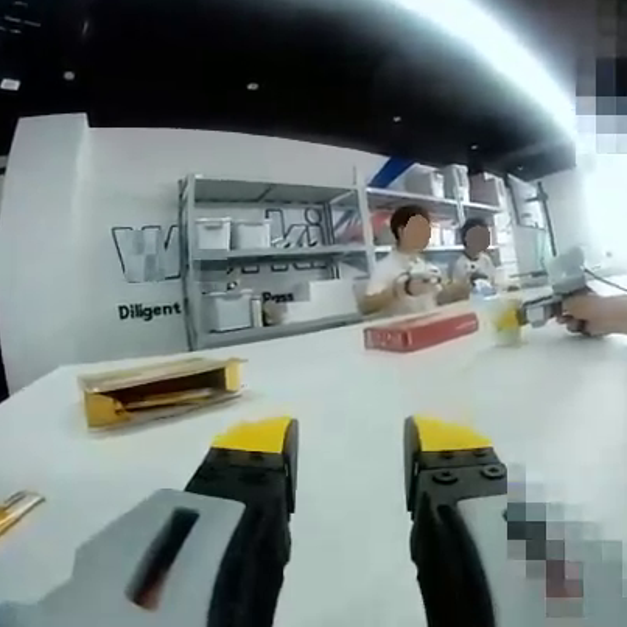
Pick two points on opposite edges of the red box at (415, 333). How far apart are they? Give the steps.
True size ~ 27.9 cm
Edge pixels: (364, 345), (477, 320)
Size in the image = sqrt((477 - 364)**2 + (345 - 320)**2) = 116 px
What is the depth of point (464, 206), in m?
3.921
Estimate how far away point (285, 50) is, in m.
2.090
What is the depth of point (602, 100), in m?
3.005
